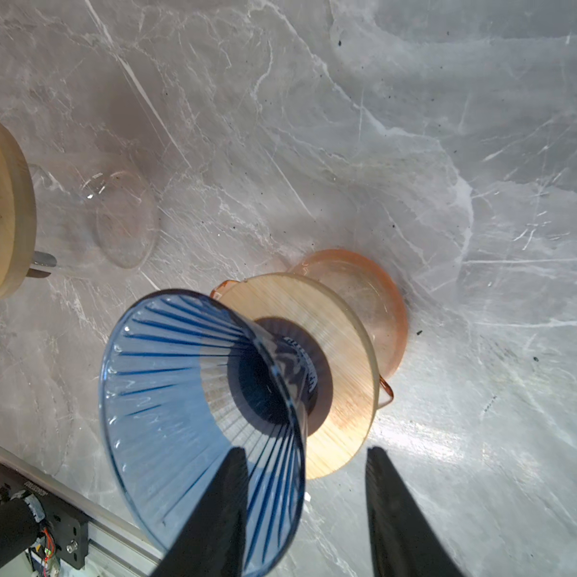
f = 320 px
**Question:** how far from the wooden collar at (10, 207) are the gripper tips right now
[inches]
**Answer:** 9.1 inches

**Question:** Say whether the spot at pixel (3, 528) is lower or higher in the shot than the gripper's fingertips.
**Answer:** lower

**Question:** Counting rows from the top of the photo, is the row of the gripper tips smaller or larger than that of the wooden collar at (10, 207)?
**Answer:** larger

